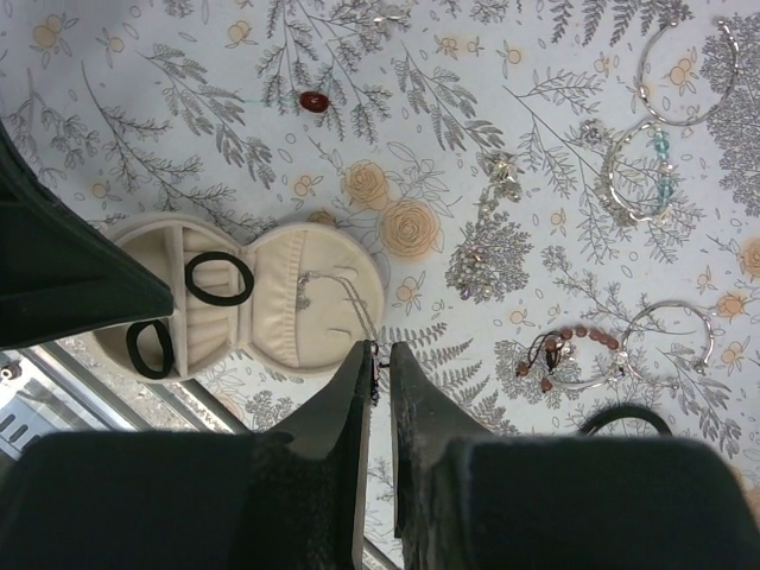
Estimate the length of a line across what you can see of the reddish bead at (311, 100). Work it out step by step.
Actual size ≈ 1.8 cm
Edges: (300, 97), (328, 106)
Apparent size = √((328 − 300)² + (106 − 97)²) = 29 px
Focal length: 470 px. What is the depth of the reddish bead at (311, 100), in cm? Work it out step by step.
Depth = focal length × actual size / apparent size = 470 × 1.8 / 29 = 29.2 cm
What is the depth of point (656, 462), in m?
0.032
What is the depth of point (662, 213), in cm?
31.2
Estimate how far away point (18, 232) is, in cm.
18.7
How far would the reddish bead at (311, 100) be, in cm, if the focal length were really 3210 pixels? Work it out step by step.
Depth = focal length × actual size / apparent size = 3210 × 1.8 / 29 = 199.2 cm
